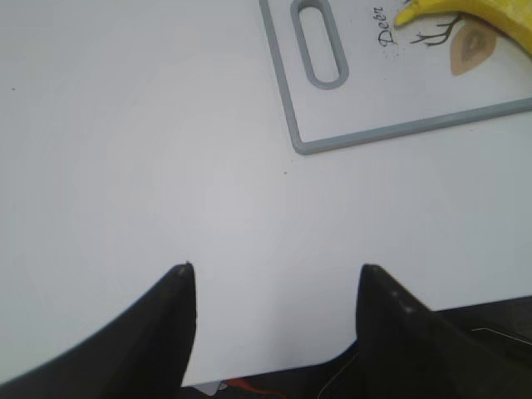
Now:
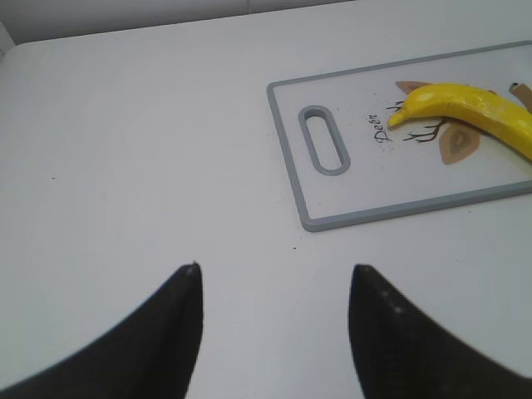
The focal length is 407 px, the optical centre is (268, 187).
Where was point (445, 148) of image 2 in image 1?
[455, 54]
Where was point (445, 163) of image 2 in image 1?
[454, 73]
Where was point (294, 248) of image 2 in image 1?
[285, 175]
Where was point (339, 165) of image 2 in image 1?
[336, 77]
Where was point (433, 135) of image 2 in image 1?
[445, 36]
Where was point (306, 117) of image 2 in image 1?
[299, 8]
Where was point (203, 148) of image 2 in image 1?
[179, 50]
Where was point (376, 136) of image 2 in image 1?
[380, 38]
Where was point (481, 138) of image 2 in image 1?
[498, 41]
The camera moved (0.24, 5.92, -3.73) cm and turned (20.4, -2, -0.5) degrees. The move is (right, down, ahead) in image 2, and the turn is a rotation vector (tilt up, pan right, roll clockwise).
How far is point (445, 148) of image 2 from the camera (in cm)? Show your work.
In image 1: (455, 54)
Lens distortion: small
Without the rotation = (455, 54) rotated by (-20.4, 2, 0.5) degrees = (463, 204)
Parallax in y = 204 − 148 = 56 px
Pixels from centre = 204 − 187 = 17 px
Depth = (focal length × move down − pixels from centre × move ahead) ÷ parallax = (407 × 5.92 − 17 × (-3.73)) ÷ 56 = (2409.44 − (-63.41)) ÷ 56 = 2472.85 ÷ 56 = 44.2 cm
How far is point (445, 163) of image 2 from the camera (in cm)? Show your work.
In image 1: (454, 73)
Lens distortion: small
Without the rotation = (454, 73) rotated by (-20.4, 2, 0.5) degrees = (465, 222)
Parallax in y = 222 − 163 = 59 px
Pixels from centre = 222 − 187 = 35 px
Depth = (focal length × move down − pixels from centre × move ahead) ÷ parallax = (407 × 5.92 − 35 × (-3.73)) ÷ 59 = (2409.44 − (-130.55)) ÷ 59 = 2539.99 ÷ 59 = 43.1 cm
